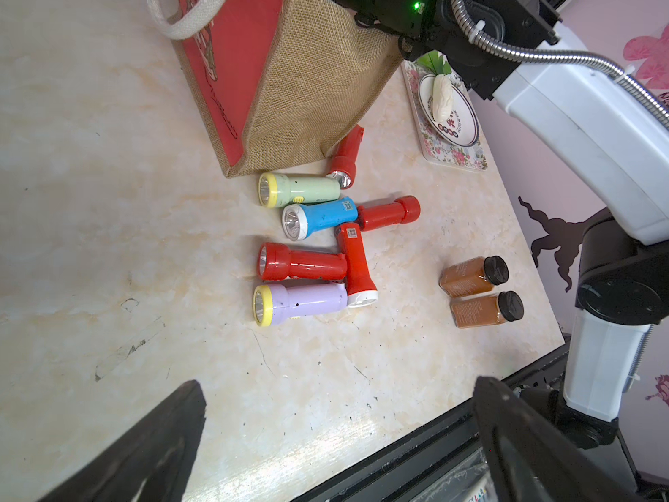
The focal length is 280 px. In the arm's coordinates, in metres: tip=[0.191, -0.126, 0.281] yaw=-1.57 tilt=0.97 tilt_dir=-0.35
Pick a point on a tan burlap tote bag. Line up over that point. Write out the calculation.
Tan burlap tote bag: at (314, 83)
Going straight down, the gripper lands at: (228, 381)
Error right in the picture: about 0.028 m
Error up in the picture: about 0.280 m
Picture right, in the arm's axes = (cos(yaw), sin(yaw)) = (cos(-1.57), sin(-1.57)) = (0.001, -1.000)
Picture up, in the arm's axes = (-sin(yaw), cos(yaw)) = (1.000, 0.001)
Move = error right * picture right + error up * picture up = 0.028 * (0.001, -1.000) + 0.280 * (1.000, 0.001) = (0.280, -0.028) m
Target = tip + move = (0.191, -0.126) + (0.280, -0.028) = (0.471, -0.154) m
Length of the move = sqrt(0.280^2 + (-0.028)^2) = 0.281 m
Lined up before moving (within 0.02 m)? 0.281 >= 0.02, so no
